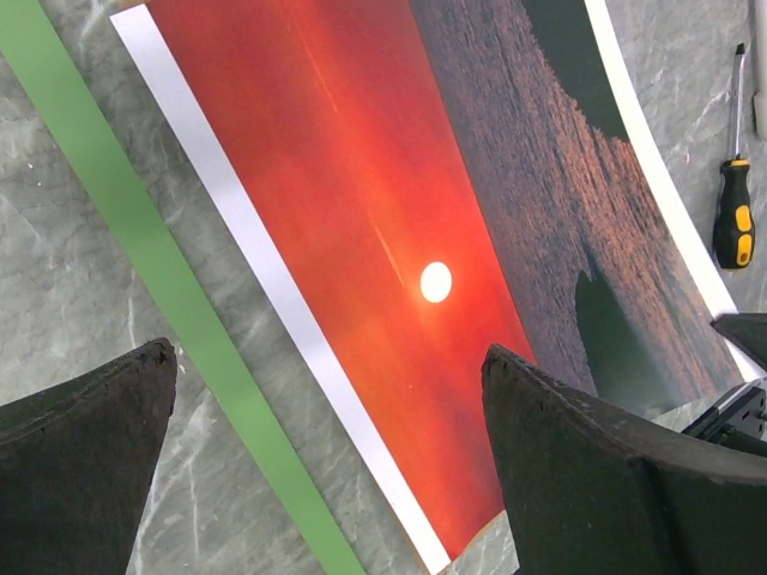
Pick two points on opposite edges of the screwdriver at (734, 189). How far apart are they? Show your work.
Real size ≈ 17.7 cm
Edge pixels: (734, 71), (734, 268)
Size in the image = 268 - 71 = 197 px
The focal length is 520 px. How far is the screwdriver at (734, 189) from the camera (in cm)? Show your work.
Distance = focal length * real size / size in the image = 520 * 17.7 / 197 = 46.7 cm
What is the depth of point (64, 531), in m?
0.09
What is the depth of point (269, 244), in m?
0.27
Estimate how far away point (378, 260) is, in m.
0.30
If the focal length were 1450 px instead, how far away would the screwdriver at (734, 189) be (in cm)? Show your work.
Distance = focal length * real size / size in the image = 1450 * 17.7 / 197 = 130.3 cm
